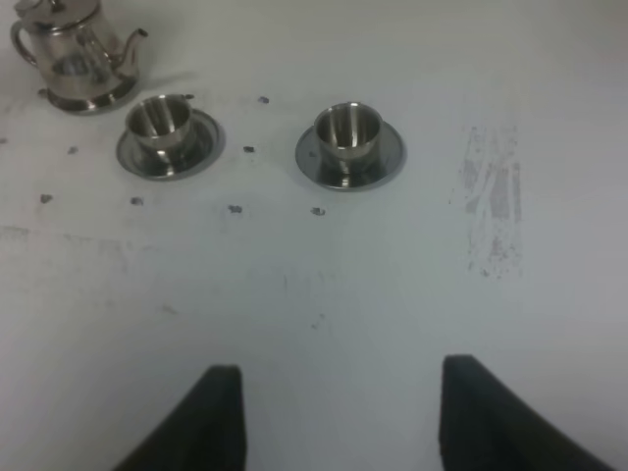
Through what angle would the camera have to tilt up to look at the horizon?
49 degrees
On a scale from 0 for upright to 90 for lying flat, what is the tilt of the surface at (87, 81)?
4 degrees
